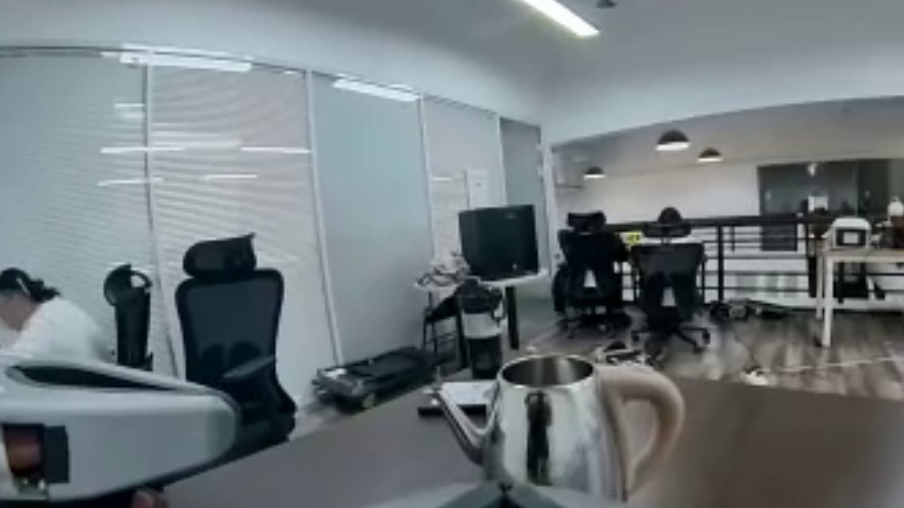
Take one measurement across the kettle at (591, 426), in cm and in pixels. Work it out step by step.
Physical size ~ 25.2 cm
Edge pixels: (437, 403), (675, 439)
Size in the image = sqrt((675 - 437)**2 + (439 - 403)**2) = 241 px
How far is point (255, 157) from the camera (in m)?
2.391
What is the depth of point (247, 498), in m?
0.457
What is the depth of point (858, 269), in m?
4.172
